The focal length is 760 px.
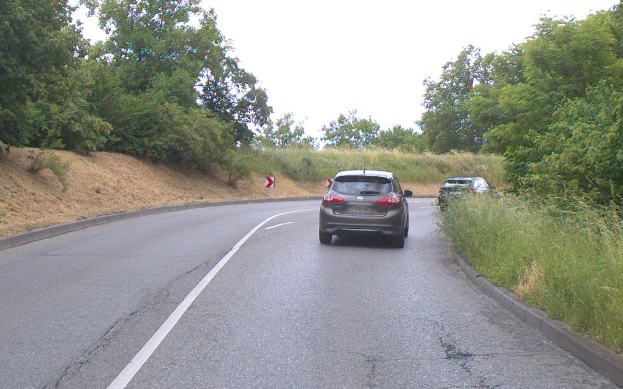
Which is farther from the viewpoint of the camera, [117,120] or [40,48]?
[117,120]

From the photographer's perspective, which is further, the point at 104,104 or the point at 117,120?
the point at 117,120

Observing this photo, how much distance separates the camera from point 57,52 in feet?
68.4

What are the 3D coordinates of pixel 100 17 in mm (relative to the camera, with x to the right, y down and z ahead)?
(-11146, -8912, 39728)

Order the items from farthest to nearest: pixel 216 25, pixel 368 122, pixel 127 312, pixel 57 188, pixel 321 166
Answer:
pixel 368 122 → pixel 321 166 → pixel 216 25 → pixel 57 188 → pixel 127 312

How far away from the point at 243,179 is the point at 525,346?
30.7m

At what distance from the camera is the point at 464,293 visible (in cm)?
973

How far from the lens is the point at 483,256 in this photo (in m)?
11.4

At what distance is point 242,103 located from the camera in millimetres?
44740

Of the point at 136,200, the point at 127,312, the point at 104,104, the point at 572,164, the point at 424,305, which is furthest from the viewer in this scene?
the point at 104,104

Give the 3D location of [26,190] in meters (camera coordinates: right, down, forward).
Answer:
(-7.60, -0.11, 20.29)

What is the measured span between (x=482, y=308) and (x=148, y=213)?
15.3 m

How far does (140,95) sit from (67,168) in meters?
13.2

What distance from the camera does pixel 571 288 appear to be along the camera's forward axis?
24.9 ft

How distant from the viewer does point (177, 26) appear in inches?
1633

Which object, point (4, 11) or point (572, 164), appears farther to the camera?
point (4, 11)

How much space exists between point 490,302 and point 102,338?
4688 millimetres

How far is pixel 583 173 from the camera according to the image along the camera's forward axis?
12.5m

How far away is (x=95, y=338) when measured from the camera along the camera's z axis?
6671 mm

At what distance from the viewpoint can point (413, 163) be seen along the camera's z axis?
57.3m

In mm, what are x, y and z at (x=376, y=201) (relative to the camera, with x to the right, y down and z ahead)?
(1283, 139, 14931)

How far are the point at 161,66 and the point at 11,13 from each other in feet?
61.2

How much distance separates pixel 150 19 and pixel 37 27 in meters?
15.3
